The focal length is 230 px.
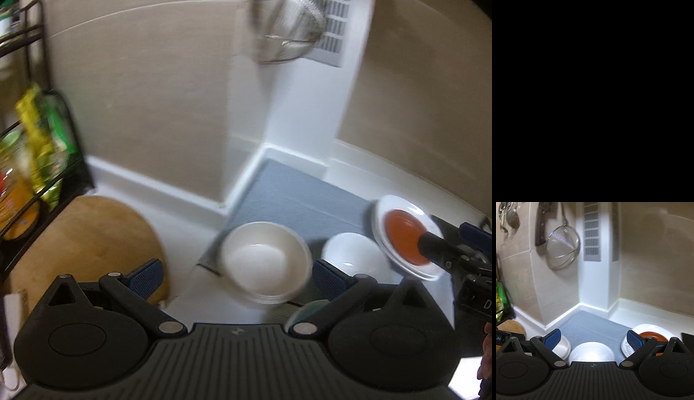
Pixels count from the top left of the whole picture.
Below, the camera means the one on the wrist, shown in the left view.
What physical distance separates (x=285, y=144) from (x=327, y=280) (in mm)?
407

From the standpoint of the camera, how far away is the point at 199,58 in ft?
0.66

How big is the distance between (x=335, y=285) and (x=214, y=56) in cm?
22.7

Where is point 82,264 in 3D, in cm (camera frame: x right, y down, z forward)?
(-23.5, 8.7, 27.6)

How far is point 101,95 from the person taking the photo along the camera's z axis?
27.3 centimetres

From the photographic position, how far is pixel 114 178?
0.38m

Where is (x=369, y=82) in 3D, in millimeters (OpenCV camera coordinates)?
(312, -299, 429)

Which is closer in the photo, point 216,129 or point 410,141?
point 216,129

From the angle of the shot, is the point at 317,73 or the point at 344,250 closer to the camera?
the point at 344,250

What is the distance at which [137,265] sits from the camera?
29.5 cm

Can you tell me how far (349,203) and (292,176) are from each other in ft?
0.45

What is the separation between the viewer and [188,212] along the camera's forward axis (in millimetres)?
362

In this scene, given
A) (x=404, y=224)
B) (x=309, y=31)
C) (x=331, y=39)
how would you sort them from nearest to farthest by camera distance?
1. (x=309, y=31)
2. (x=331, y=39)
3. (x=404, y=224)

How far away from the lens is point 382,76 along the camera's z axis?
40.4cm

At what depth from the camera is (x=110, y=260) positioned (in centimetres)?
29.0

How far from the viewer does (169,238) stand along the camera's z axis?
0.35 metres

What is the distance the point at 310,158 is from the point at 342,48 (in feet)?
0.81
